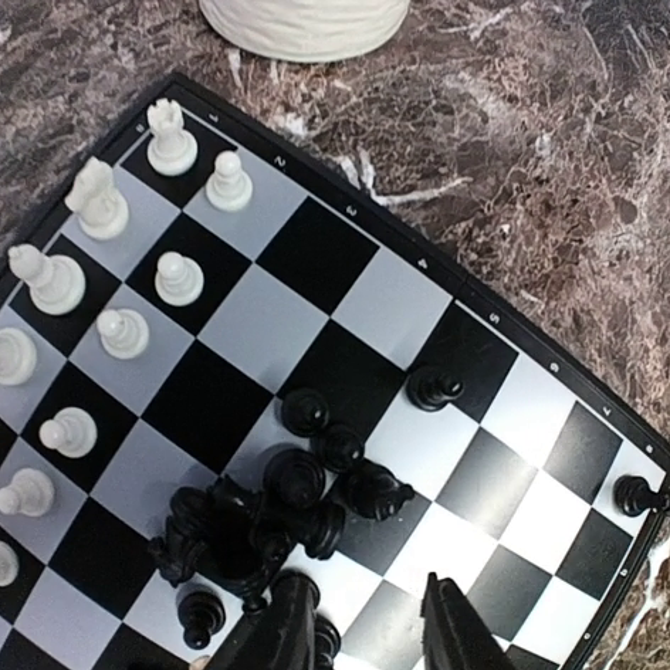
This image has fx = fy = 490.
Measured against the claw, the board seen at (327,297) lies left.
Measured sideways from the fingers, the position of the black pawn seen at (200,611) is 0.05m to the left.
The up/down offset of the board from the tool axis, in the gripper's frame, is 0.03m up.
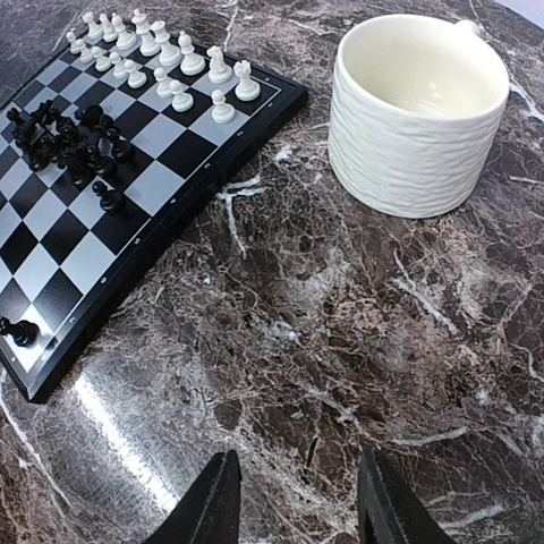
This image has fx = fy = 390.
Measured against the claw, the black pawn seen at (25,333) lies left.
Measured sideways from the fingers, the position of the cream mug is 0.08m to the right.
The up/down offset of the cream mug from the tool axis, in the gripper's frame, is 0.10m up.
